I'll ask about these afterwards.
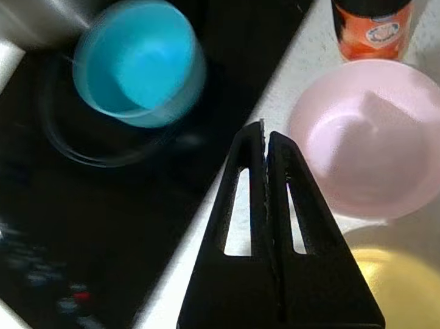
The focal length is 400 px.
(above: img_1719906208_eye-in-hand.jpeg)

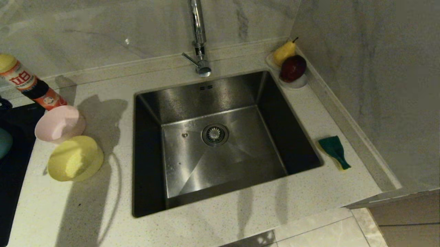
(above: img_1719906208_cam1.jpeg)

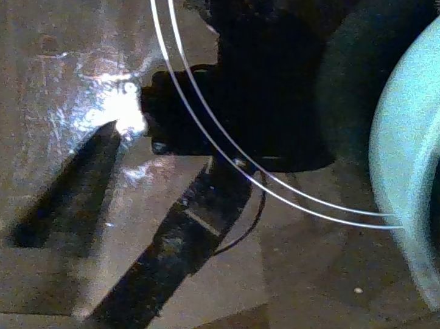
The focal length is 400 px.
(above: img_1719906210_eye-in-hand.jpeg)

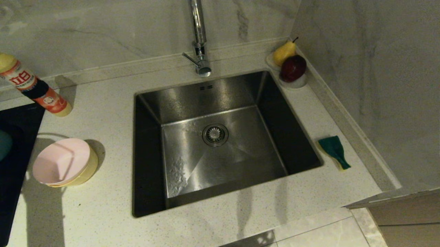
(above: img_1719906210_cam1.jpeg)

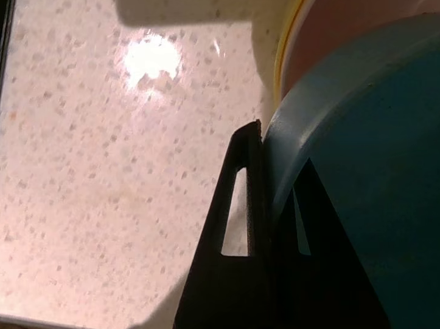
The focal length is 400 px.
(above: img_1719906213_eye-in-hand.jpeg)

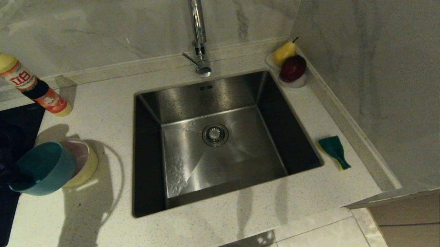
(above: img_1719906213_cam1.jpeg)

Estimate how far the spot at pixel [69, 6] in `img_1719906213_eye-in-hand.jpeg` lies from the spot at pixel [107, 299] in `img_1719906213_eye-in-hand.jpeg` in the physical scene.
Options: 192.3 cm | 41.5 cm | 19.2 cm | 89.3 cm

19.2 cm

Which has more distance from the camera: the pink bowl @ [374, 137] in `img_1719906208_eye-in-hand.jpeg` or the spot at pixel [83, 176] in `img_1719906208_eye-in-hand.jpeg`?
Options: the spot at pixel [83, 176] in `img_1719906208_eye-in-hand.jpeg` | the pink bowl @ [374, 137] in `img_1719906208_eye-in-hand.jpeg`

the spot at pixel [83, 176] in `img_1719906208_eye-in-hand.jpeg`

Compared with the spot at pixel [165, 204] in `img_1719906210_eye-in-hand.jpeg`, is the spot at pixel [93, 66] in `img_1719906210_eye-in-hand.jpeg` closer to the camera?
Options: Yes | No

Yes

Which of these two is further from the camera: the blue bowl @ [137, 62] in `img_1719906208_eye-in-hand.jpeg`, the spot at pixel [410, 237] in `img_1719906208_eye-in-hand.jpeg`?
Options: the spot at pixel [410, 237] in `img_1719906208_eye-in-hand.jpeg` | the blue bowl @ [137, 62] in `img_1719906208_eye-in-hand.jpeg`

the blue bowl @ [137, 62] in `img_1719906208_eye-in-hand.jpeg`

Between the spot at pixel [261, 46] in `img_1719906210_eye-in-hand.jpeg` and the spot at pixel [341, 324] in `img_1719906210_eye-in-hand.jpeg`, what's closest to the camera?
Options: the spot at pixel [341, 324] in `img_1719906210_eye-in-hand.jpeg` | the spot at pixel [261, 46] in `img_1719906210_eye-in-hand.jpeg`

the spot at pixel [261, 46] in `img_1719906210_eye-in-hand.jpeg`

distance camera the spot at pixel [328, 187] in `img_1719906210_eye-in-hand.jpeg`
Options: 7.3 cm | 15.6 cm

15.6 cm

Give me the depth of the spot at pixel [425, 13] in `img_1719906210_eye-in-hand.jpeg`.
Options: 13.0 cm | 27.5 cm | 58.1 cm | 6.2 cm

13.0 cm

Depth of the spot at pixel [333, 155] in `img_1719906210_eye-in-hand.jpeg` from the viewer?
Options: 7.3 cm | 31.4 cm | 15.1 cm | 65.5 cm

15.1 cm

